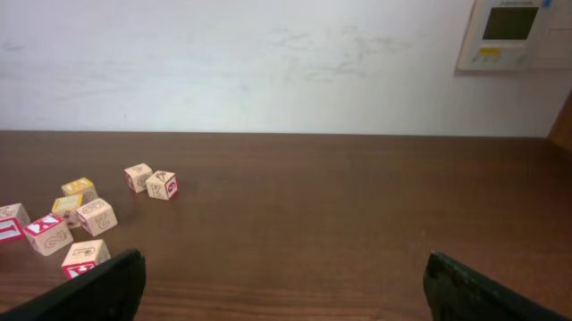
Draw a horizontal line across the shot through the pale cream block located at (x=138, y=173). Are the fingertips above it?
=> No
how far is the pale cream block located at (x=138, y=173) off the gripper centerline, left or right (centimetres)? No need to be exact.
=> Left 22 centimetres
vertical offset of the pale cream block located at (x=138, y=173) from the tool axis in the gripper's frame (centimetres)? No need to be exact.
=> Down 12 centimetres
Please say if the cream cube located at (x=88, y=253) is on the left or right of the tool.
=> Left
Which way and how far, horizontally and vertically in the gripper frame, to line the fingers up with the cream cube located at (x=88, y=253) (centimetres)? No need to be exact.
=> Left 20 centimetres and down 13 centimetres
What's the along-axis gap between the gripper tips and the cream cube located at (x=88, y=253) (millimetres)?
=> 148 millimetres
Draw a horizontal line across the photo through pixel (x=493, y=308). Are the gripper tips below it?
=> No
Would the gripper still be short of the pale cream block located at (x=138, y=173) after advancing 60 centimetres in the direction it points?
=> No
